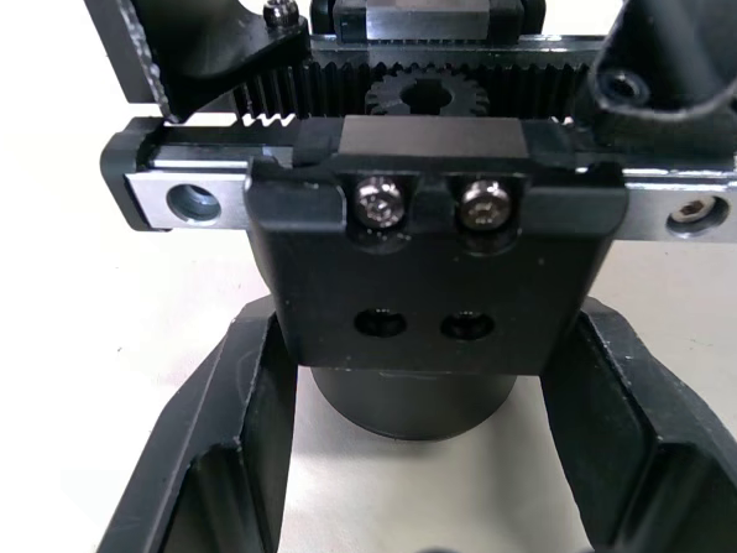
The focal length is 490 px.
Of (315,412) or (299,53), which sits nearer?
(299,53)

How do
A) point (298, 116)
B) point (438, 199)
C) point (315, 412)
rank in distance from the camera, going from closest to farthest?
1. point (438, 199)
2. point (298, 116)
3. point (315, 412)

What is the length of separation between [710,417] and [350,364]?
0.047 metres

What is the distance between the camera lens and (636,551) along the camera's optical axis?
0.064 meters

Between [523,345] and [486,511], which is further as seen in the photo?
[486,511]

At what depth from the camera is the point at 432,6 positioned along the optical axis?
0.227 feet

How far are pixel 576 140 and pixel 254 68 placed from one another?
0.047 m

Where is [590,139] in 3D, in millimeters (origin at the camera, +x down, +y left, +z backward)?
(-17, -27, -60)

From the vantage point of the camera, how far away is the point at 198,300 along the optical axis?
0.392 ft

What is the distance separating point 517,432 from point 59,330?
0.107 meters

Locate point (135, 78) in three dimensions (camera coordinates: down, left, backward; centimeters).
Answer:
(-2.8, 3.3, -6.8)

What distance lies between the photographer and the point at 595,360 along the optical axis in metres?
0.069

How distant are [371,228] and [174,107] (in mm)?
33

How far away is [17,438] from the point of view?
0.335 feet

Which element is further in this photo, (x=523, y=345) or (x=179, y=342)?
(x=179, y=342)

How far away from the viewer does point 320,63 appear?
0.070 m

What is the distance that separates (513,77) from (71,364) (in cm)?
10.9

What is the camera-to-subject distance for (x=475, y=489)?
0.096 meters

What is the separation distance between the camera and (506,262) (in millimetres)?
57

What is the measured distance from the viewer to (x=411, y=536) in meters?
0.092

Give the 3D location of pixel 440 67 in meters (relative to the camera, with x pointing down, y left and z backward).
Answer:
(-0.030, -0.010, -0.070)

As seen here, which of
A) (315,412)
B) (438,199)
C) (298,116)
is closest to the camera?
(438,199)
